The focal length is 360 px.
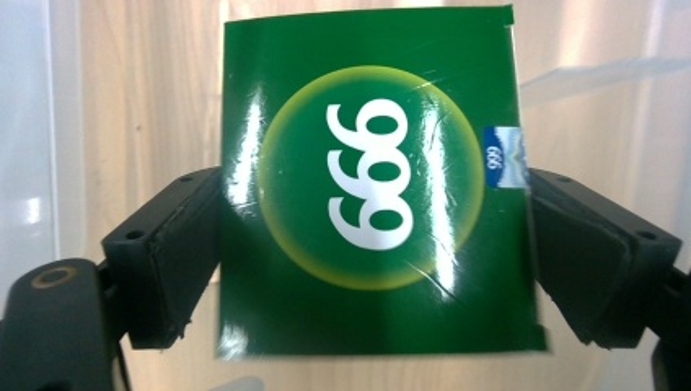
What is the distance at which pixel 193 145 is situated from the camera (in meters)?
0.177

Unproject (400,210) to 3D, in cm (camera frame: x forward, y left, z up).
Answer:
(9.2, -1.4, -0.4)

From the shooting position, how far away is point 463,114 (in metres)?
0.093

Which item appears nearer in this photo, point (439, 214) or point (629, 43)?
point (439, 214)

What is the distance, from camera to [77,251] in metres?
0.187

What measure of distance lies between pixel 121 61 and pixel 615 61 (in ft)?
0.770

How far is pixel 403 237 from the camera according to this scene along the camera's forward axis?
9.2cm

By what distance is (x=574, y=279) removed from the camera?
0.075 metres

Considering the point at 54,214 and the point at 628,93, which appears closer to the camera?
the point at 628,93

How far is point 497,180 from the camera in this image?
8.1cm

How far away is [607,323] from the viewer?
0.225 ft

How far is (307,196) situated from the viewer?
0.088 meters

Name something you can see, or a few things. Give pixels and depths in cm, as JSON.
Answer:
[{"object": "green carton", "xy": [375, 188], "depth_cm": 8.5}]

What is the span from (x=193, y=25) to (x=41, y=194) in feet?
0.391

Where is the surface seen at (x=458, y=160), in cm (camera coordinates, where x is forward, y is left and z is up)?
(9.3, -3.0, 0.9)

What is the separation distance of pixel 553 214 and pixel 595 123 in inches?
4.62

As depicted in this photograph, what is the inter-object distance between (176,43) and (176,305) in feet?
0.481

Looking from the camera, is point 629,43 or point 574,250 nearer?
point 574,250
